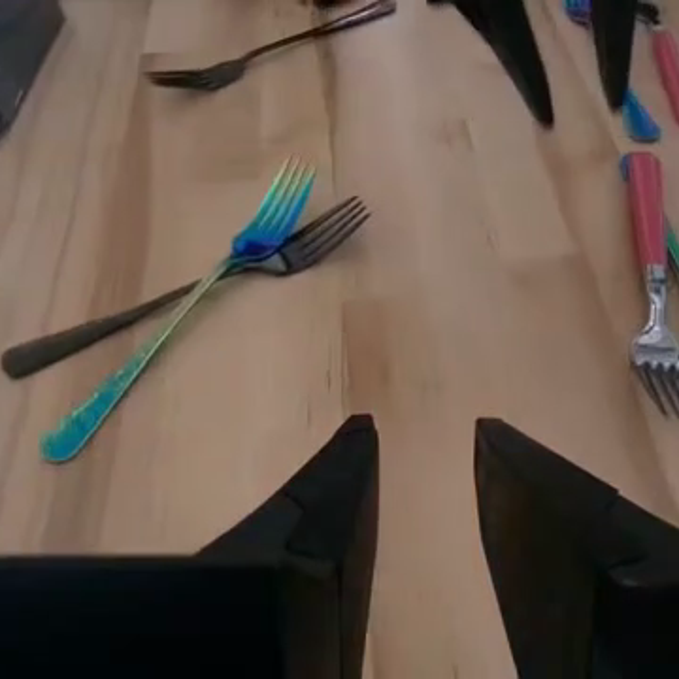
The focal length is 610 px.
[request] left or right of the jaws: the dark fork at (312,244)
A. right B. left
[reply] B.
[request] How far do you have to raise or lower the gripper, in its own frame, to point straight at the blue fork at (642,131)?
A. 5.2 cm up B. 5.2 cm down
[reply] A.
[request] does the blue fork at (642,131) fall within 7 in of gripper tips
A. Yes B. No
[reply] B.
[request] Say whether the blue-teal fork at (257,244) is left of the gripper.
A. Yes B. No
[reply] A.
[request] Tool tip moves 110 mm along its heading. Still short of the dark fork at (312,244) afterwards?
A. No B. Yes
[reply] B.
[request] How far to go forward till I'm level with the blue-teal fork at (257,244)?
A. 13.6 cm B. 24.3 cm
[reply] B.
